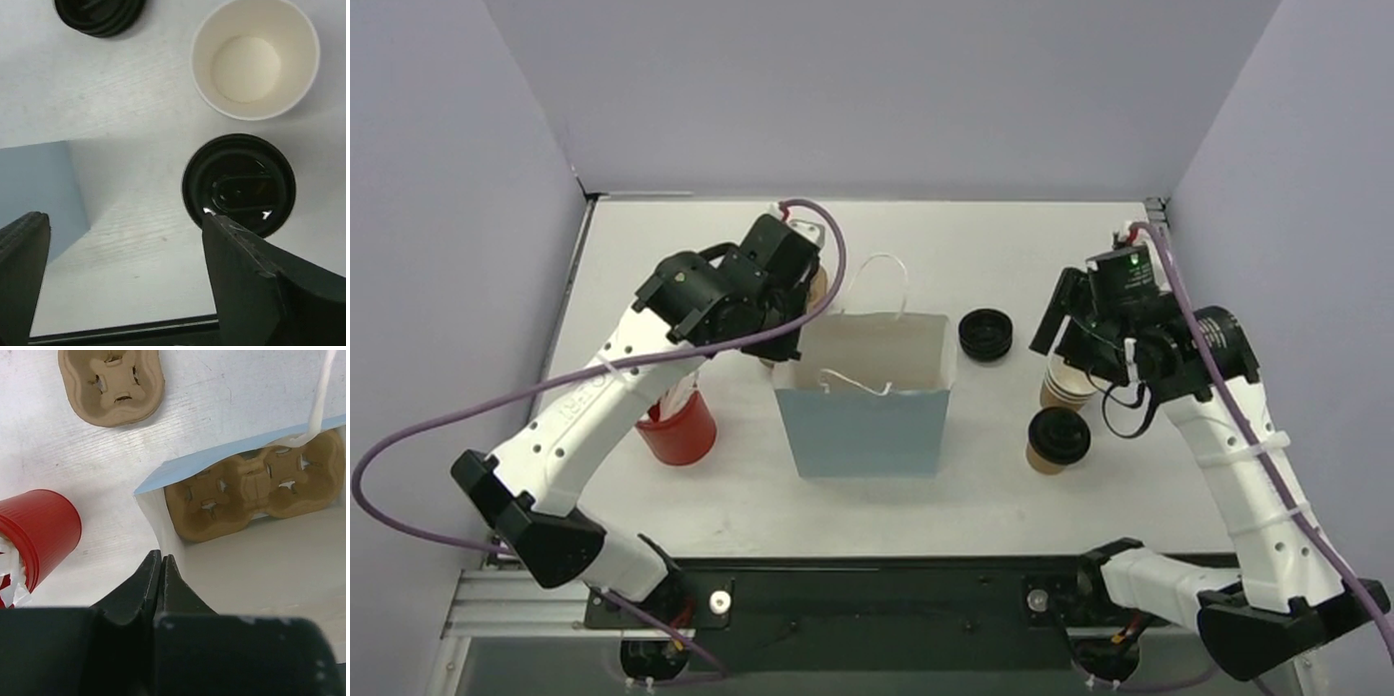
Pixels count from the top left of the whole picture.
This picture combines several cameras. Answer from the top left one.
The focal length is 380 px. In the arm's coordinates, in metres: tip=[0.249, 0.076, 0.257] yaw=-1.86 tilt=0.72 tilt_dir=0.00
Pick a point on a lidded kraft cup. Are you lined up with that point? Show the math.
Lidded kraft cup: at (238, 185)
Spot straight below the gripper: (183, 125)
Gap right in the picture ≈ 0.054 m
Gap up in the picture ≈ -0.033 m
Picture right, in the arm's axes = (cos(yaw), sin(yaw)) = (cos(-1.86), sin(-1.86)) = (-0.285, -0.958)
Picture up, in the arm's axes = (-sin(yaw), cos(yaw)) = (0.958, -0.285)
Move = gap right × picture right + gap up × picture up = 0.054 × (-0.285, -0.958) + (-0.033) × (0.958, -0.285) = (-0.047, -0.042) m
Target = tip + move = (0.249, 0.076) + (-0.047, -0.042) = (0.202, 0.034) m
Length of the move = √((-0.047)² + (-0.042)²) = 0.063 m
Lined up (within 0.02 m)? 0.063 ≥ 0.02, so no
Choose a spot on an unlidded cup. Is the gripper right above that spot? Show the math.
Unlidded cup: at (255, 56)
Spot straight below the gripper: (183, 125)
Gap right in the picture ≈ 0.066 m
Gap up in the picture ≈ 0.068 m
Picture right, in the arm's axes = (cos(yaw), sin(yaw)) = (cos(-1.86), sin(-1.86)) = (-0.285, -0.958)
Picture up, in the arm's axes = (-sin(yaw), cos(yaw)) = (0.958, -0.285)
Move = gap right × picture right + gap up × picture up = 0.066 × (-0.285, -0.958) + 0.068 × (0.958, -0.285) = (0.046, -0.083) m
Target = tip + move = (0.249, 0.076) + (0.046, -0.083) = (0.295, -0.007) m
Length of the move = √(0.046² + (-0.083)²) = 0.095 m
Lined up (within 0.02 m)? 0.095 ≥ 0.02, so no
